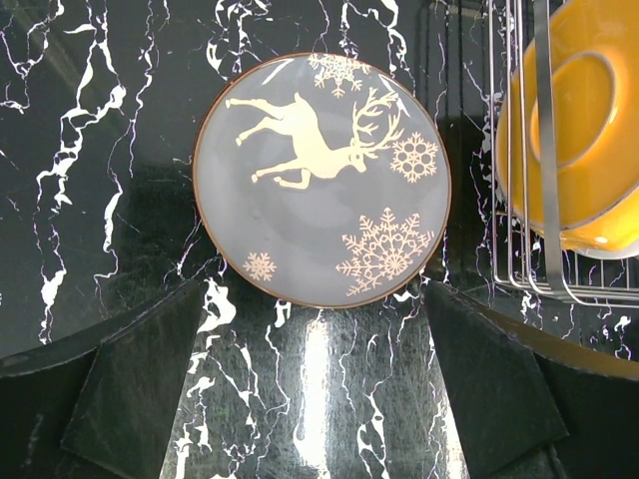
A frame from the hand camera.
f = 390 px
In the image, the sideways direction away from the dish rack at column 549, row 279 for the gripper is left.
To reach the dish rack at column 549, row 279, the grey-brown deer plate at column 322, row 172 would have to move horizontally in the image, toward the right.
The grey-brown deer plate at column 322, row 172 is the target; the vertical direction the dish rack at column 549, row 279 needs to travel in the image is up.
